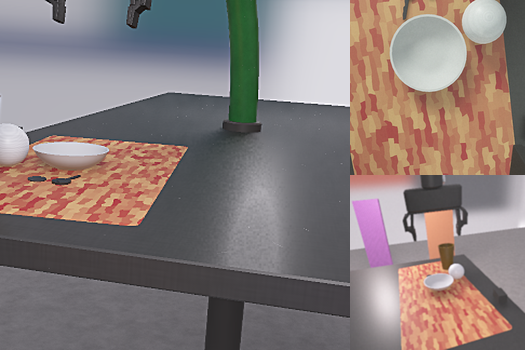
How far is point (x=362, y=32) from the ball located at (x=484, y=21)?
18 centimeters

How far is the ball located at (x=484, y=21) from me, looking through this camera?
26 centimeters

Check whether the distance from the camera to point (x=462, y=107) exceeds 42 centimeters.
nope

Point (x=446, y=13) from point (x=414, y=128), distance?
18 centimeters

